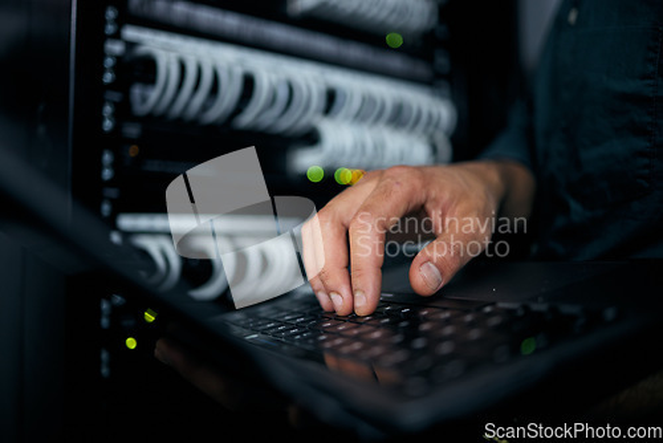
Query: Which is closer: the surface at (539,378), the laptop keyboard at (415,334)?
Result: surface at (539,378)
Query: Say the depth of the surface at (659,173). I need it in cm. Digits only.
Result: 70.0
Query: Depth reading at the surface at (407,182), in cm? Digits only.
Result: 63.2
